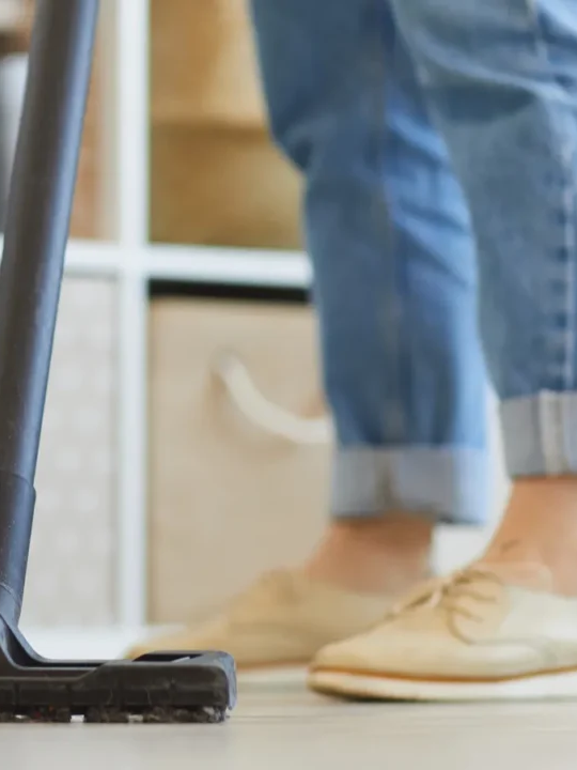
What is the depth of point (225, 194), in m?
3.455
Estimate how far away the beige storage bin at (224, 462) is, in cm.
339.1
